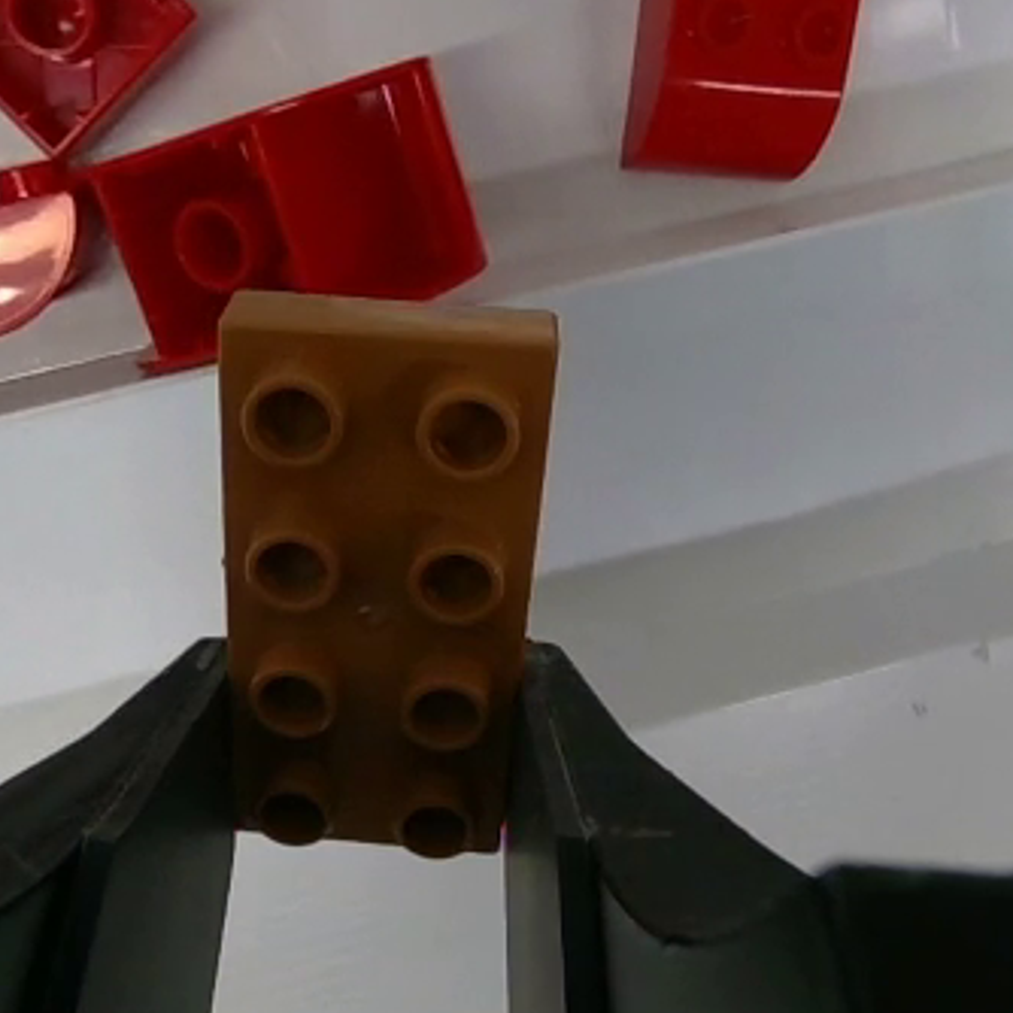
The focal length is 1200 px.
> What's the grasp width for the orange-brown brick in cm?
3.1 cm
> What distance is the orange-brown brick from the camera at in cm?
12.2 cm
